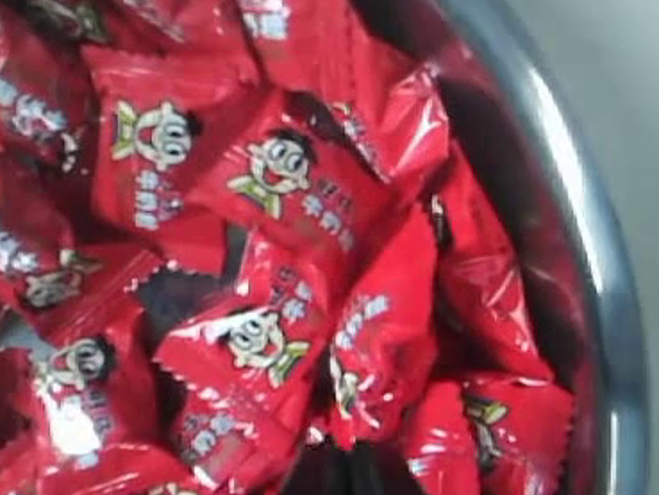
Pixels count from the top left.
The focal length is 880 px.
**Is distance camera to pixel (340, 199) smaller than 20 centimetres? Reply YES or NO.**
YES.

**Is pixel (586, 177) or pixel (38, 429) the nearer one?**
Pixel (586, 177).

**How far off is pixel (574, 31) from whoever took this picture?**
About 17.1 centimetres.

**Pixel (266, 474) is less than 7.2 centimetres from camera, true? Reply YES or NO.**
NO.

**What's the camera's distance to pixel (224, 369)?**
About 16.9 centimetres.

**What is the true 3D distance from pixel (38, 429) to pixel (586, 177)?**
About 11.4 centimetres.

